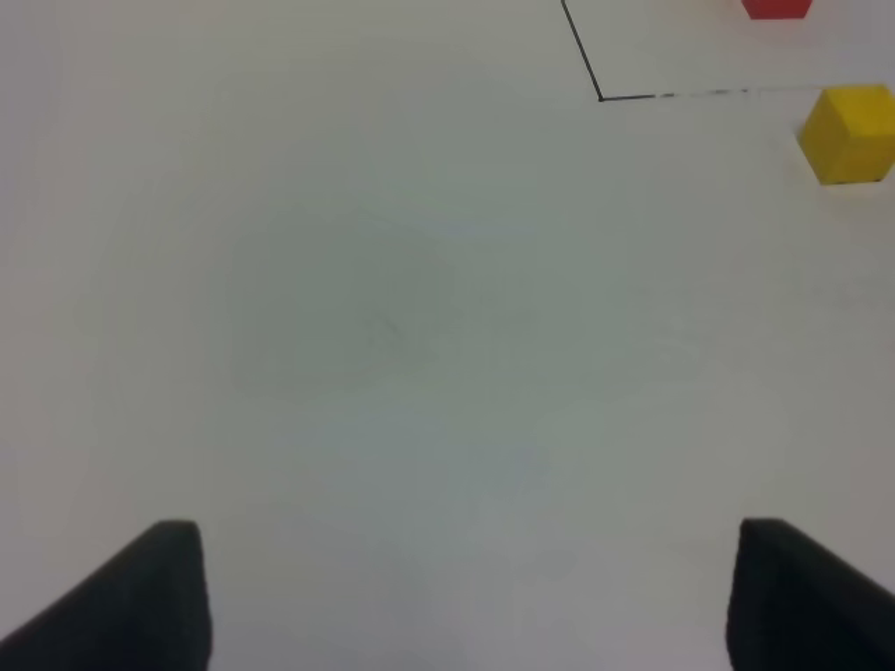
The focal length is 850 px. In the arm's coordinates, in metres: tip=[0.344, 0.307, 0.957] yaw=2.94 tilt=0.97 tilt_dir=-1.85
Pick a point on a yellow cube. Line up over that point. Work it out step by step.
Yellow cube: pixel (846, 139)
Going straight down, the gripper lands: below the picture
Offset right in the picture: about 0.235 m
Offset up in the picture: about 0.300 m
Picture right, in the arm's axes = (cos(yaw), sin(yaw)) = (cos(2.94), sin(2.94)) = (-0.980, 0.200)
Picture up, in the arm's axes = (-sin(yaw), cos(yaw)) = (-0.200, -0.980)
Move = offset right * picture right + offset up * picture up = 0.235 * (-0.980, 0.200) + 0.300 * (-0.200, -0.980) = (-0.290, -0.247) m
Goal = tip + move = (0.344, 0.307) + (-0.290, -0.247) = (0.054, 0.060) m
Distance to move = sqrt((-0.290)^2 + (-0.247)^2) = 0.381 m
Already lined up (within 0.02 m)? 0.381 >= 0.02, so no
